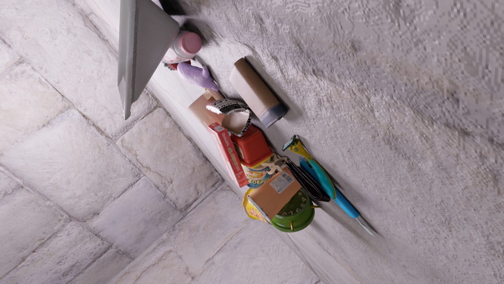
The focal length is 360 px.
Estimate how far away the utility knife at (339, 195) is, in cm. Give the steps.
Opposite edges: (300, 159), (374, 235)
Actual span parallel to the image plane ≈ 19.6 cm
Apparent span = sqrt((374 - 300)^2 + (235 - 159)^2) = 106 px
Distance from the camera = focal length * actual span / apparent span = 360 * 19.6 / 106 = 66.6 cm
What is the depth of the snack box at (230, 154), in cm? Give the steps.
Opposite edges: (214, 123), (243, 187)
Actual span parallel to the image plane ≈ 16.7 cm
Apparent span = sqrt((243 - 214)^2 + (187 - 123)^2) = 70 px
Distance from the camera = focal length * actual span / apparent span = 360 * 16.7 / 70 = 85.9 cm
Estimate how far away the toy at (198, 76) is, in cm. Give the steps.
Opposite edges: (178, 63), (218, 90)
Actual span parallel to the image plane ≈ 11.6 cm
Apparent span = sqrt((218 - 178)^2 + (90 - 63)^2) = 48 px
Distance from the camera = focal length * actual span / apparent span = 360 * 11.6 / 48 = 87.0 cm
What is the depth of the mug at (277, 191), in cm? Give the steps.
Opposite edges: (258, 210), (294, 177)
Actual span parallel to the image plane ≈ 11.4 cm
Apparent span = sqrt((294 - 258)^2 + (210 - 177)^2) = 49 px
Distance from the camera = focal length * actual span / apparent span = 360 * 11.4 / 49 = 83.8 cm
